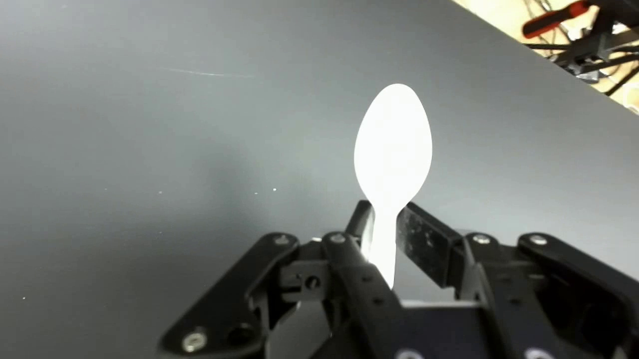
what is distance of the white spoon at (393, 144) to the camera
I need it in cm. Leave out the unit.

17.0

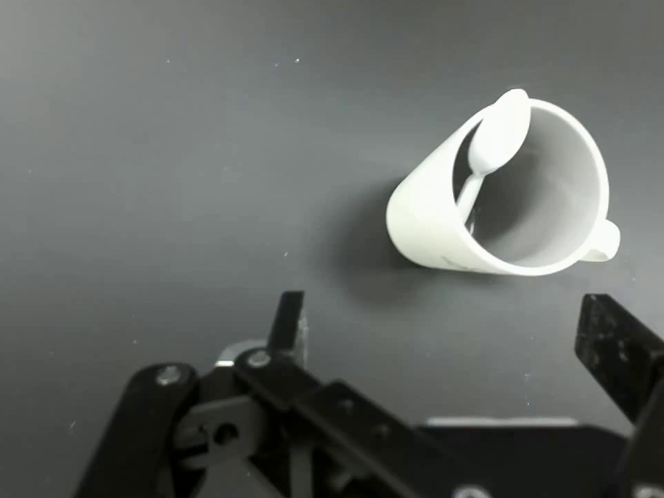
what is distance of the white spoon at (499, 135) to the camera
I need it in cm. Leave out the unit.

22.2

